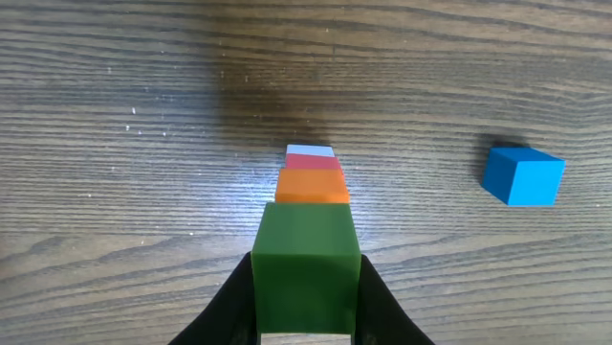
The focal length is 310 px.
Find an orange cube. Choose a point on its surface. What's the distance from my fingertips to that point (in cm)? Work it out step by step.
Where the fingertips would meet: at (305, 272), depth ≈ 9.9 cm
Orange cube: at (313, 186), depth ≈ 11.2 cm
Forward = object depth - fingertip depth = 11.2 - 9.9 = 1.3 cm
Right of the fingertips ≈ 0.3 cm
Down from the fingertips ≈ -2.7 cm
Distance = √(forward² + right² + down²) = √(1.3² + 0.3² + (-2.7)²) = 3.0 cm
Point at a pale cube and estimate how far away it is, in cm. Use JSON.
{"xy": [309, 150], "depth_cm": 16.5}
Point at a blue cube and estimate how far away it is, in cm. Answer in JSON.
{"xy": [522, 175], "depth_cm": 16.4}
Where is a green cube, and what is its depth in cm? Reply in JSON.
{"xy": [306, 251], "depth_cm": 8.0}
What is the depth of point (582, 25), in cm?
16.5
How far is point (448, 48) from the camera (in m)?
0.167
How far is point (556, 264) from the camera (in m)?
0.216
